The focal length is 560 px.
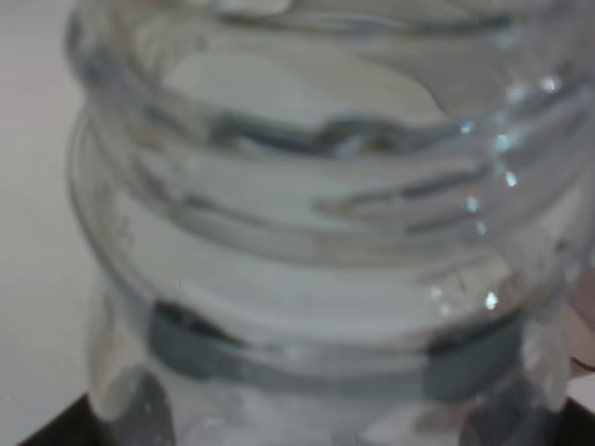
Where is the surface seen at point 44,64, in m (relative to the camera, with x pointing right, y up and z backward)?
(-0.144, 0.090, -0.322)

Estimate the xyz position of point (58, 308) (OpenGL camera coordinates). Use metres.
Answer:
(-0.114, -0.040, -0.270)

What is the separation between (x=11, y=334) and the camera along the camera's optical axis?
25.4 cm

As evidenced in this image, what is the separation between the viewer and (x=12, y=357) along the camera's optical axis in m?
0.250

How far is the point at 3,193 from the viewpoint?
27.8cm

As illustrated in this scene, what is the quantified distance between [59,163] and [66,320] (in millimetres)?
85

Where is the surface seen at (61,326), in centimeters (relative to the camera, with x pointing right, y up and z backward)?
(-11.1, -4.8, -26.7)

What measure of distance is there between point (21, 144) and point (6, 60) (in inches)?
2.11

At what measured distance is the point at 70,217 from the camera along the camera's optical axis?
0.953 feet

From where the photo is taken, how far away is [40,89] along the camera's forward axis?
315 millimetres

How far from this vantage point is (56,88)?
12.54 inches

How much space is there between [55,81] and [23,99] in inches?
0.84

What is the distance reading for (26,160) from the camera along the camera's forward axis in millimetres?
293

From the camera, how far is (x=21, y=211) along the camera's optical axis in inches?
10.98

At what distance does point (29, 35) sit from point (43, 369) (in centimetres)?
18.9

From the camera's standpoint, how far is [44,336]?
262 millimetres
